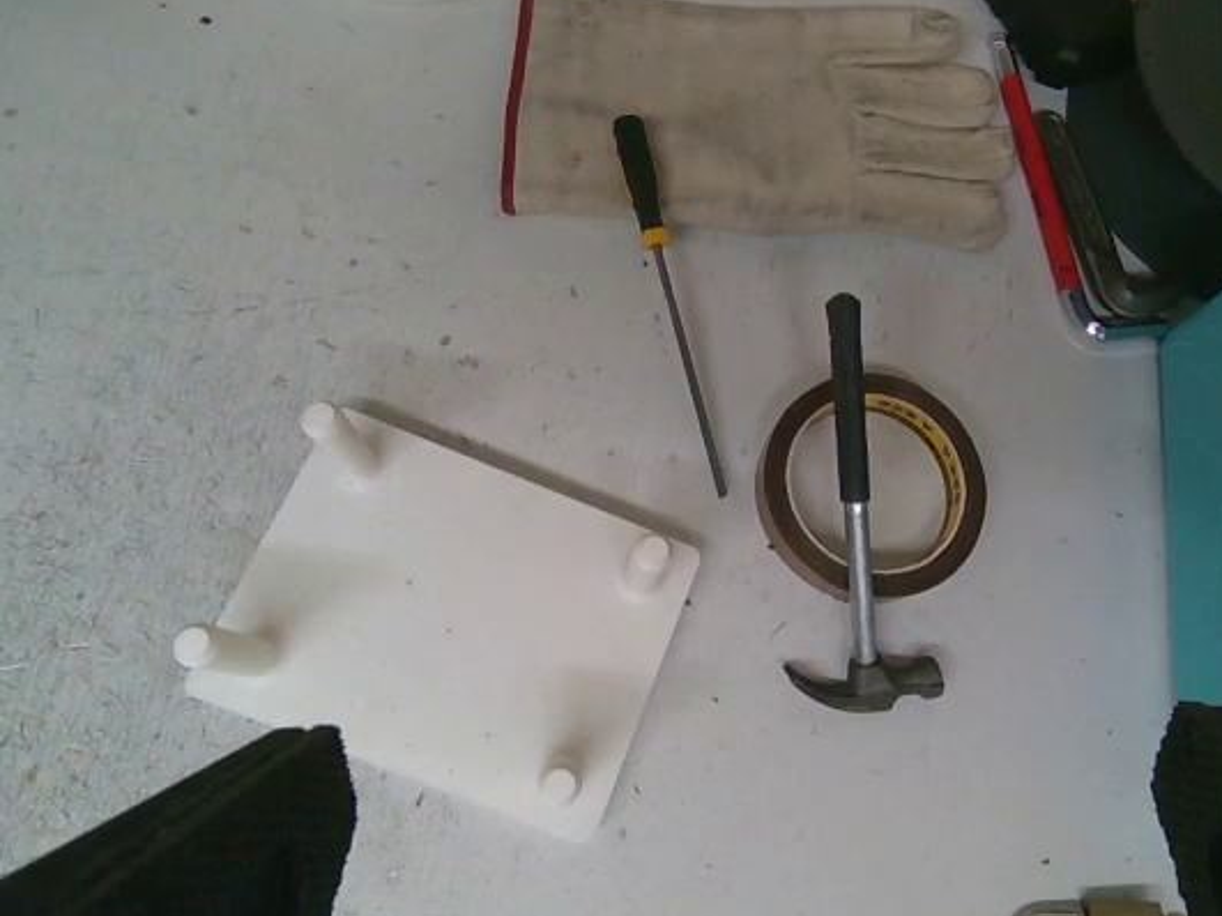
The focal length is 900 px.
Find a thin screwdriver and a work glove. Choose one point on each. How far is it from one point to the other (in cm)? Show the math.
Thin screwdriver: at (631, 139), depth ≈ 39.9 cm
Work glove: at (795, 120), depth ≈ 42.9 cm
Offset across the image ≈ 7.8 cm
Depth offset = 42.9 − 39.9 = 3.0 cm
Total distance = √(offset across the image² + depth offset²) = √(7.8² + 3.0²) = 8.4 cm
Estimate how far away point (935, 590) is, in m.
0.394
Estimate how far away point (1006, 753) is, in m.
0.379
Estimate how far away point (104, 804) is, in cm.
31.6
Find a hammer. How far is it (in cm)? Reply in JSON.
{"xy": [877, 684], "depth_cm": 36.4}
